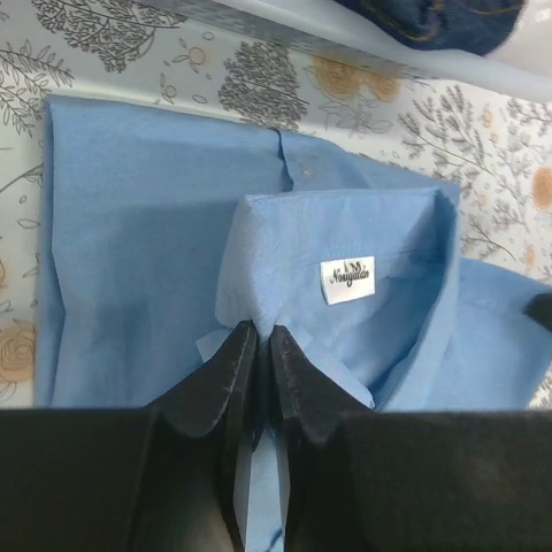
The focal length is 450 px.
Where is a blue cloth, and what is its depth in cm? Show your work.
Position in the image: (144, 183)
Opposite edges: (40, 251), (492, 266)
Apparent size = sqrt((492 - 40)^2 + (266 - 251)^2) = 452 px
Real size ≈ 23.5 cm
Depth = focal length * real size / apparent size = 450 * 23.5 / 452 = 23.4 cm
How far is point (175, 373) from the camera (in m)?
0.220
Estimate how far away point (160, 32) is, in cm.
23.1
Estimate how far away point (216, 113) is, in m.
0.251
